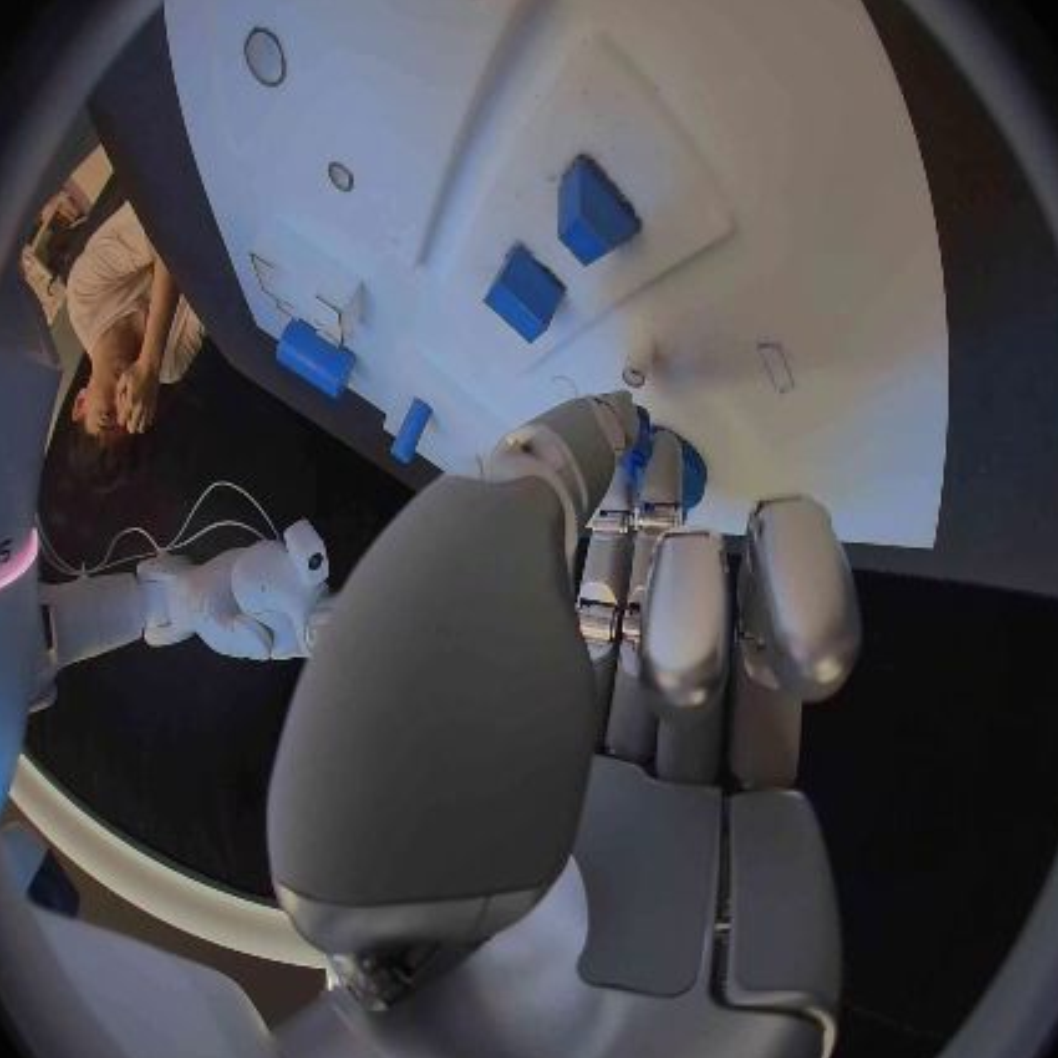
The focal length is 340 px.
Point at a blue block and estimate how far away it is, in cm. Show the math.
Pixel: (524, 292)
Edges: (501, 272), (551, 317)
Span in the image = sqrt((551 - 501)**2 + (317 - 272)**2) = 67 px
Physical span ~ 2.0 cm
Depth = focal length * physical span / span in the image = 340 * 2.0 / 67 = 10.1 cm
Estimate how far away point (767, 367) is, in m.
0.10
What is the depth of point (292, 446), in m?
0.57
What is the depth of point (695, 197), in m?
0.06
